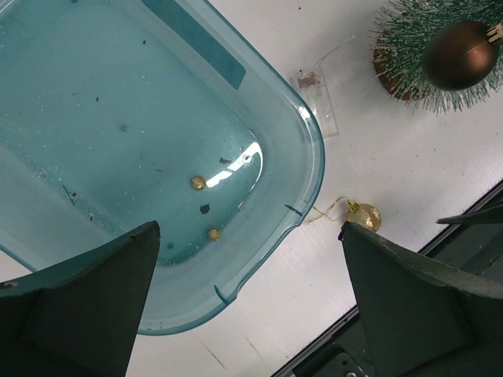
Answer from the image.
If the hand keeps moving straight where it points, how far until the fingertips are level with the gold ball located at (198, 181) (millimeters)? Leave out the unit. 138
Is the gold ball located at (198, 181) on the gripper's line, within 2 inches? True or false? false
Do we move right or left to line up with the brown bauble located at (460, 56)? right
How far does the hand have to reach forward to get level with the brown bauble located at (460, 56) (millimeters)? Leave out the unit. 122
